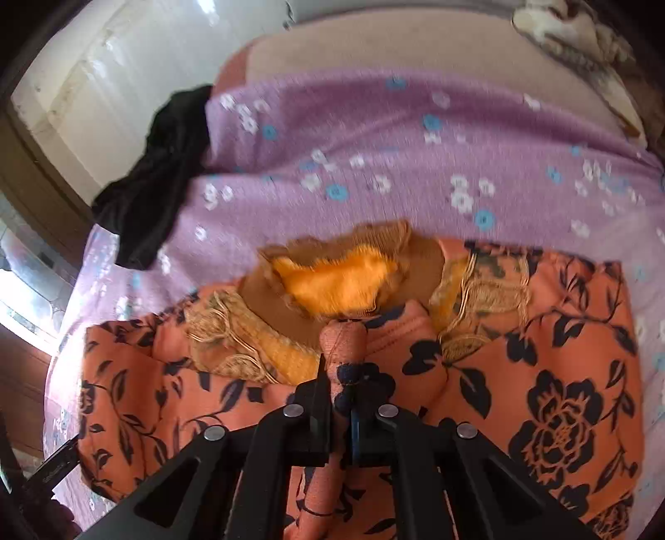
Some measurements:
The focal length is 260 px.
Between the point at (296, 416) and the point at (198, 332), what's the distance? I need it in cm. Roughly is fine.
About 12 cm.

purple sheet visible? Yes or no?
Yes.

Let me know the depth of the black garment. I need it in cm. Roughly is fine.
About 29 cm.

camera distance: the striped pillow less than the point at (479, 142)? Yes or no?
There isn't a striped pillow in this view.

